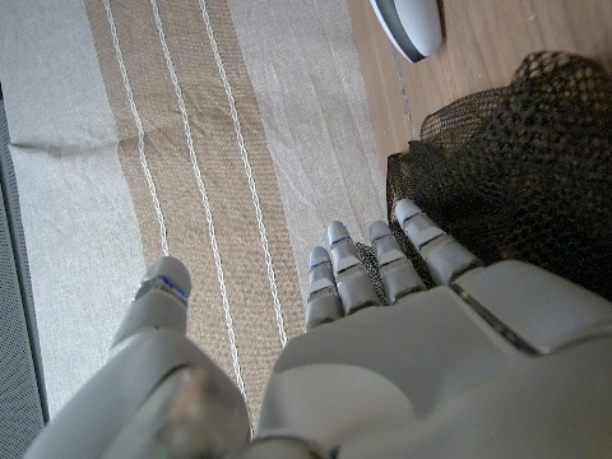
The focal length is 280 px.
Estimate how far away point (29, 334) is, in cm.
120.7
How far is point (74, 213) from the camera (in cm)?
63.8
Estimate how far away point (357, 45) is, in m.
0.58
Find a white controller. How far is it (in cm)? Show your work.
Position in the image: (408, 23)
Opposite edges: (384, 31), (441, 31)
Span in the image = 441 - 384 = 57 px
Actual span ~ 3.9 cm
Distance from the camera = focal length * actual span / span in the image = 280 * 3.9 / 57 = 19.2 cm
